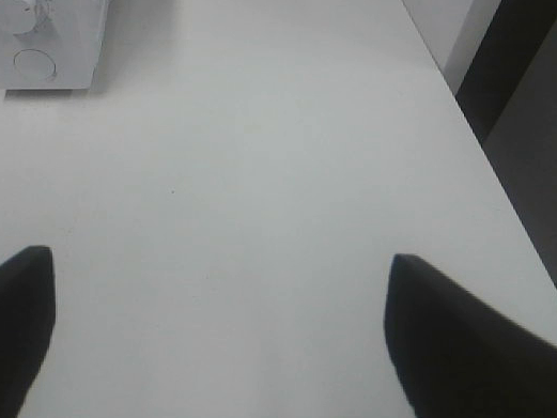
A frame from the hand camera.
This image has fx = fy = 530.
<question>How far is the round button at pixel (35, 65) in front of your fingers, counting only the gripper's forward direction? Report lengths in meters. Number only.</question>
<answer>0.385</answer>
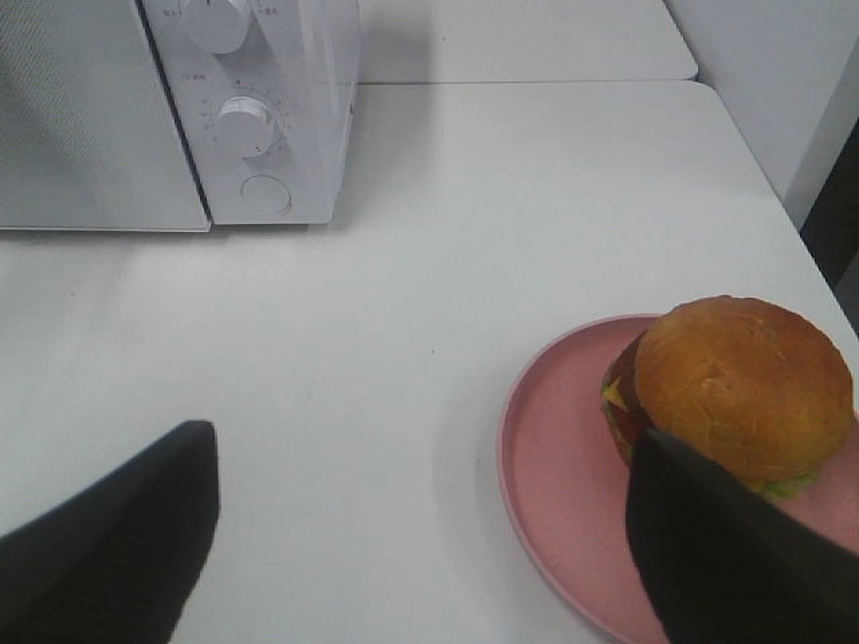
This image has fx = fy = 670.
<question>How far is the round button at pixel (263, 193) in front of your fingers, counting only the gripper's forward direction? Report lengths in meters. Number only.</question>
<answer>0.397</answer>
